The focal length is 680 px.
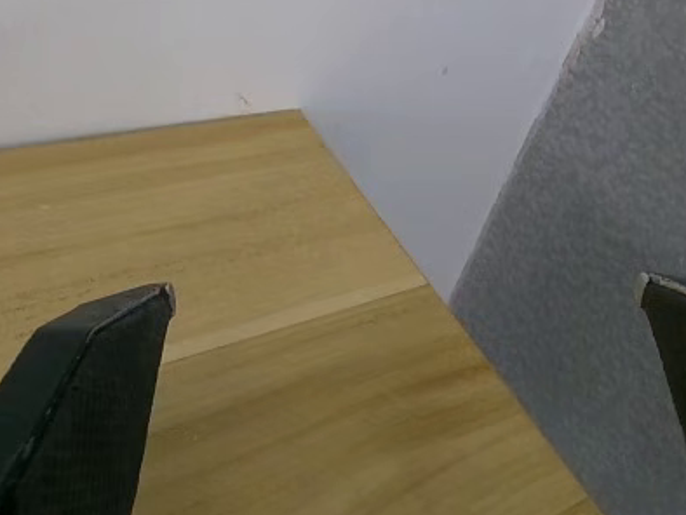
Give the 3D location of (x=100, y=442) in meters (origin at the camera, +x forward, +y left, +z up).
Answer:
(0.076, 0.027, -0.021)

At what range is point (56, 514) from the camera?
0.066 metres

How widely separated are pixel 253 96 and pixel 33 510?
33.9 cm

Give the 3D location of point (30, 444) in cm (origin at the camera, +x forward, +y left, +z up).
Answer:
(6.3, 2.9, -1.7)

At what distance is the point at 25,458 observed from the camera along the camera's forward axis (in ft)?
0.203

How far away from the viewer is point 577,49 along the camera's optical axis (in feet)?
1.558

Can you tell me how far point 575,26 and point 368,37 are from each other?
0.541 ft

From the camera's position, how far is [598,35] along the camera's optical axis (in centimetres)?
46.0

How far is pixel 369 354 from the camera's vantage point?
239 millimetres

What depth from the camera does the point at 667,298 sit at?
0.095 metres

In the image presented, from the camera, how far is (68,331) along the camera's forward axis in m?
0.079

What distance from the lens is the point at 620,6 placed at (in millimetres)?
440

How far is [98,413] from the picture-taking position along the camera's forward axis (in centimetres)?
7.6

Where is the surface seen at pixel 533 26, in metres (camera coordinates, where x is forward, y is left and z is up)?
(0.453, -0.129, 0.156)
